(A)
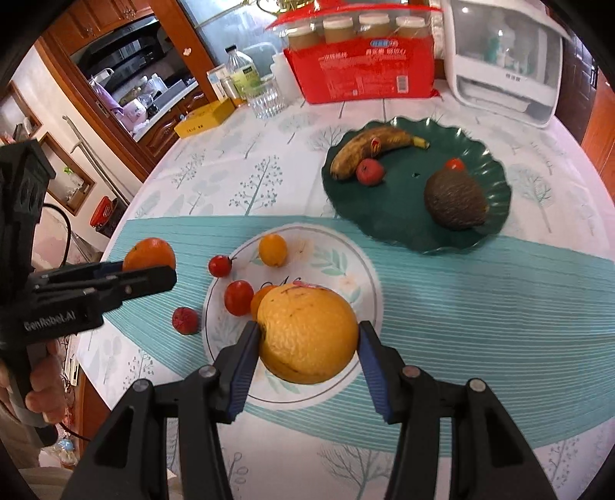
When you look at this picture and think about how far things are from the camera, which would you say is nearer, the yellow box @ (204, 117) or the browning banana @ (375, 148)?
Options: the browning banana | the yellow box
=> the browning banana
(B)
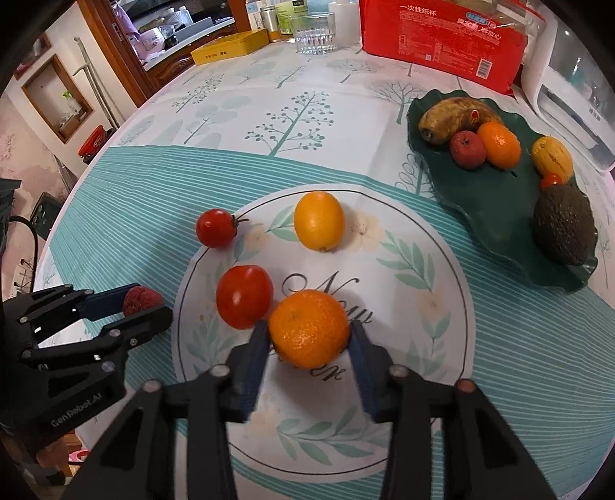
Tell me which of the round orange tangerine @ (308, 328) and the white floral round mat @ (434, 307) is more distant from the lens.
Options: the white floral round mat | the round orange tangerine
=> the white floral round mat
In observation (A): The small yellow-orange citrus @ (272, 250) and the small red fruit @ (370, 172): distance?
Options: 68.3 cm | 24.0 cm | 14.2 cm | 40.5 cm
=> 14.2 cm
